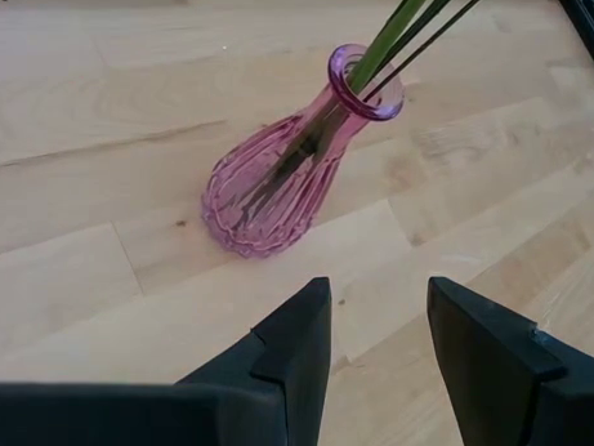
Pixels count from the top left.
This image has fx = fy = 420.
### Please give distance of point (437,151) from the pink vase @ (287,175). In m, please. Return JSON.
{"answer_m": 0.225}

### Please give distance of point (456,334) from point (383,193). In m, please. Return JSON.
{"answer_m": 0.266}

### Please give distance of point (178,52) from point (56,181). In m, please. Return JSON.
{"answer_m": 0.124}

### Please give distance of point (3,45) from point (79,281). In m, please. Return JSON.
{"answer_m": 0.145}

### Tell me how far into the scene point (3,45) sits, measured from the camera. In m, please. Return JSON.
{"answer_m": 0.258}

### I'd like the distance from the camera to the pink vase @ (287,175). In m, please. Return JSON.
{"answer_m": 0.214}

